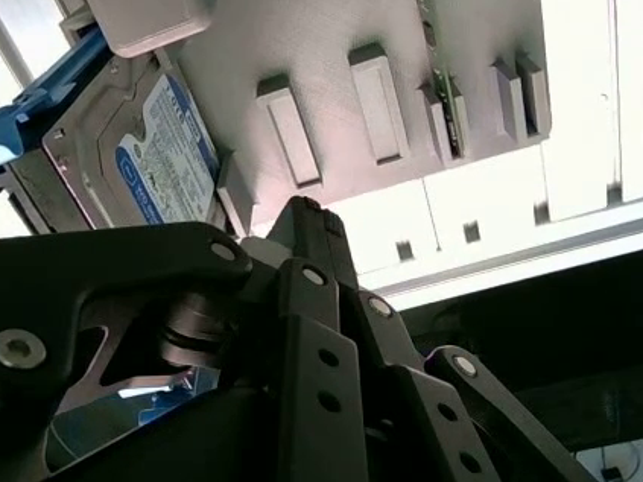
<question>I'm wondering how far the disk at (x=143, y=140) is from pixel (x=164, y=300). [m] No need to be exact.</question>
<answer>0.13 m</answer>
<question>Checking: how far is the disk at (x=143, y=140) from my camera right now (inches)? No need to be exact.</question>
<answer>9 in</answer>
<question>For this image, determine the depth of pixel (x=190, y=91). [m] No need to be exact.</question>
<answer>0.29 m</answer>
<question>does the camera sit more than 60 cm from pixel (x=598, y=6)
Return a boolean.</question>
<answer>false</answer>
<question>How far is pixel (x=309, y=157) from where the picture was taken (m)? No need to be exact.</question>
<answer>0.31 m</answer>
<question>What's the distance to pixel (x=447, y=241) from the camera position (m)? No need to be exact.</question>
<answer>0.36 m</answer>
